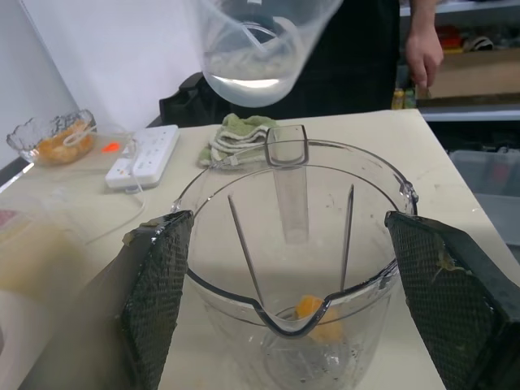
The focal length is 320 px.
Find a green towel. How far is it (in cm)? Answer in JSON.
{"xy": [239, 134], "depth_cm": 59.3}
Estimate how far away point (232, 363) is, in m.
0.281
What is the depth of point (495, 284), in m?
0.061
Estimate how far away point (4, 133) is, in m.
0.759
